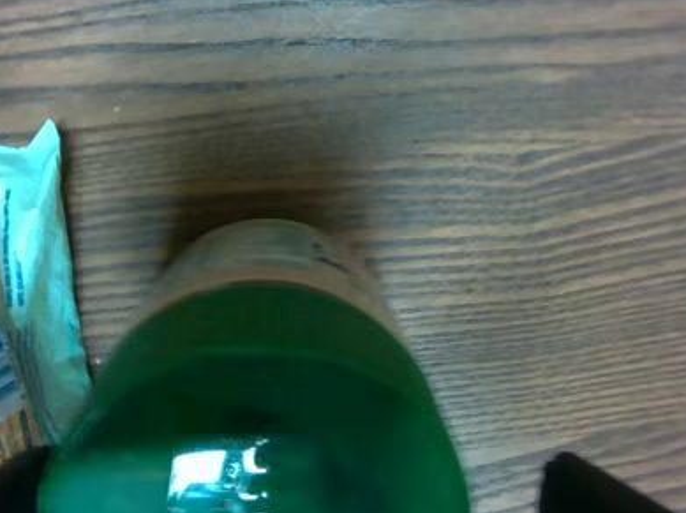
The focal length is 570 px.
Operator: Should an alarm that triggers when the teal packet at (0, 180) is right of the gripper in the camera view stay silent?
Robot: yes
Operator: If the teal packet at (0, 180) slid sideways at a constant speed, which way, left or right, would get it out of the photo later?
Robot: right
